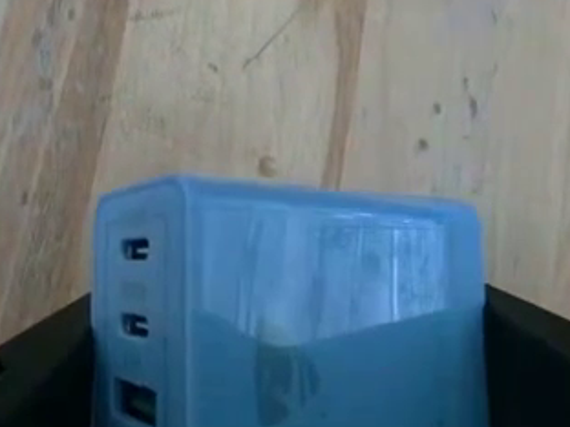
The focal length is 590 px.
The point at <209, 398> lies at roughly 0.068 m from the camera.
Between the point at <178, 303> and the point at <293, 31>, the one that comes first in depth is the point at <178, 303>.
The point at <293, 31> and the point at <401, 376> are 0.067 m apart.
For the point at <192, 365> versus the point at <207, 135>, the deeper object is the point at <207, 135>.
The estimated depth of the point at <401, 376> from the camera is 0.083 m.
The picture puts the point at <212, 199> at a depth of 0.071 m.
